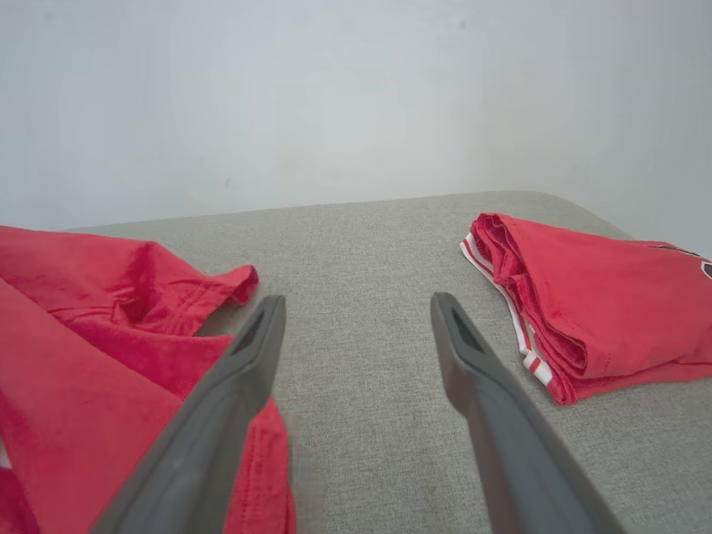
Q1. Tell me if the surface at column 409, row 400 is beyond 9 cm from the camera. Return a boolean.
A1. true

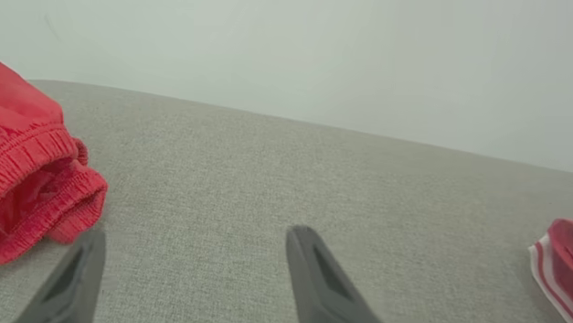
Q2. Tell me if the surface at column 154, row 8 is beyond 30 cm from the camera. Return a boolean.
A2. true

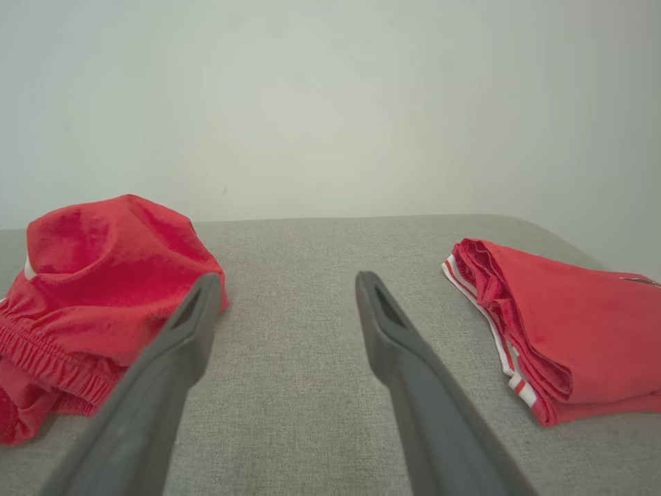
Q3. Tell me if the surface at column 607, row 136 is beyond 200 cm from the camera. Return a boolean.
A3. false

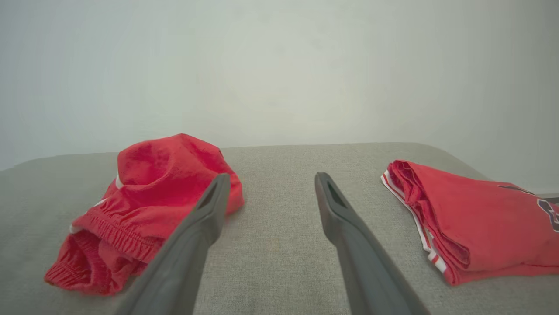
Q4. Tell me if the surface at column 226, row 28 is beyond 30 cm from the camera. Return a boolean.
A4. true

